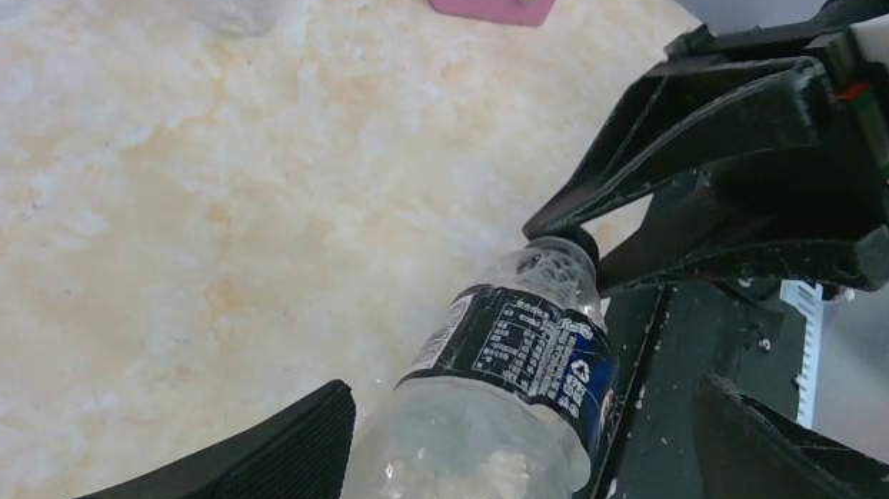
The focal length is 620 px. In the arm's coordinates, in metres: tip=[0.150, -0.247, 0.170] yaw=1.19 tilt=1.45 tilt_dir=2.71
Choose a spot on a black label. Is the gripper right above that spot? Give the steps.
Black label: pixel (520, 345)
Spot straight below the gripper: (514, 400)
Offset right in the image ≈ 0.003 m
Offset up in the image ≈ 0.019 m
Image right, in the arm's axes = (cos(yaw), sin(yaw)) = (cos(1.19), sin(1.19)) = (0.372, 0.928)
Image up, in the arm's axes = (-sin(yaw), cos(yaw)) = (-0.928, 0.372)
Move = offset right × image right + offset up × image up = 0.003 × (0.372, 0.928) + 0.019 × (-0.928, 0.372) = (-0.017, 0.010) m
Target = tip + move = (0.150, -0.247) + (-0.017, 0.010) = (0.133, -0.237) m
Length of the move = √((-0.017)² + 0.010²) = 0.01972 m
Lined up (within 0.02 m)? 0.01972 < 0.02, so yes
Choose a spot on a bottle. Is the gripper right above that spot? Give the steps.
Bottle: pixel (482, 439)
Spot straight below the gripper: (514, 400)
Offset right in the image ≈ -0.008 m
Offset up in the image ≈ -0.013 m
Image right, in the arm's axes = (cos(yaw), sin(yaw)) = (cos(1.19), sin(1.19)) = (0.372, 0.928)
Image up, in the arm's axes = (-sin(yaw), cos(yaw)) = (-0.928, 0.372)
Move = offset right × image right + offset up × image up = -0.008 × (0.372, 0.928) + (-0.013) × (-0.928, 0.372) = (0.009, -0.012) m
Target = tip + move = (0.150, -0.247) + (0.009, -0.012) = (0.159, -0.259) m
Length of the move = √(0.009² + (-0.012)²) = 0.015 m
Lined up (within 0.02 m)? 0.015 < 0.02, so yes
